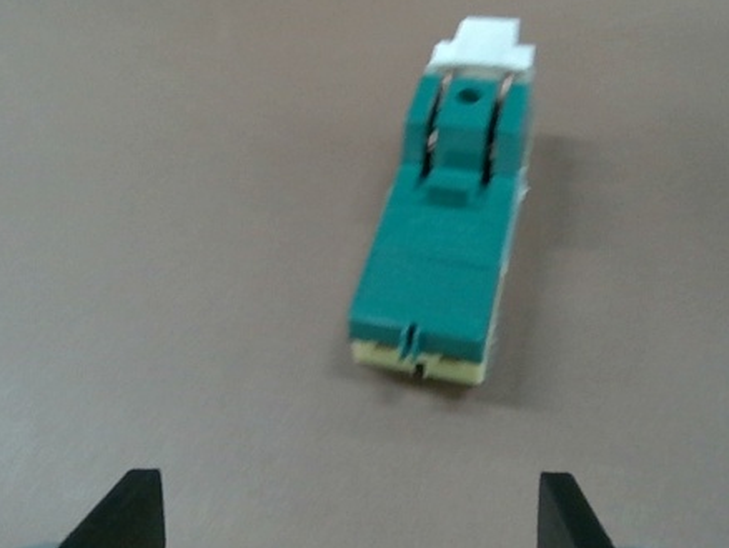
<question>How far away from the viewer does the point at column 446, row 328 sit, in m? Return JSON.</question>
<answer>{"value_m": 0.195}</answer>
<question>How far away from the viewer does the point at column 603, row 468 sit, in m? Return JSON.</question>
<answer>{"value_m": 0.192}</answer>
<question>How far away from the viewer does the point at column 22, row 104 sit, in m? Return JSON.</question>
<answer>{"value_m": 0.338}</answer>
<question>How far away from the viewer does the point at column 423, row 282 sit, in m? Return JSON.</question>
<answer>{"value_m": 0.206}</answer>
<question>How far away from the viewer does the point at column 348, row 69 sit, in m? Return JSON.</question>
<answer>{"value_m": 0.328}</answer>
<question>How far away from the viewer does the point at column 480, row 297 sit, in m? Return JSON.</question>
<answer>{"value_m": 0.200}</answer>
